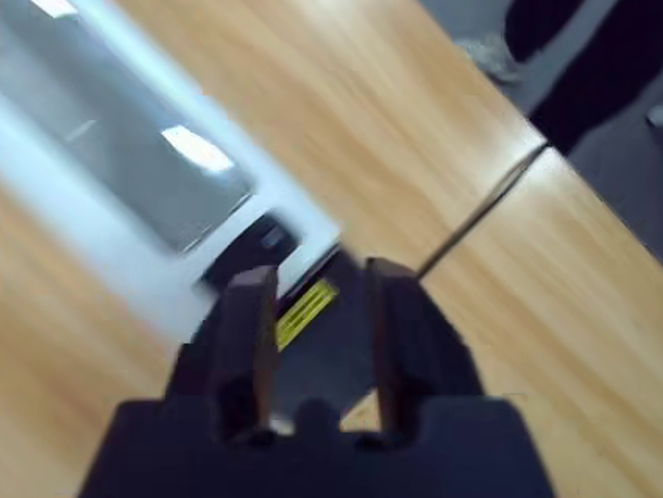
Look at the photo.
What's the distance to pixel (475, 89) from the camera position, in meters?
Around 0.511 m.
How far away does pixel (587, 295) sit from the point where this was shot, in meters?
Looks like 0.500 m.
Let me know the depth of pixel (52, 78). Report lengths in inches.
Roughly 7.6 in.
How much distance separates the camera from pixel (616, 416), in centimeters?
Pixel (616, 416) sits about 48.2 cm away.
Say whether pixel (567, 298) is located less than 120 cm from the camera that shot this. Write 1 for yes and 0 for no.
1
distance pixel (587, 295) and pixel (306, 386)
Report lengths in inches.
About 15.2 in.
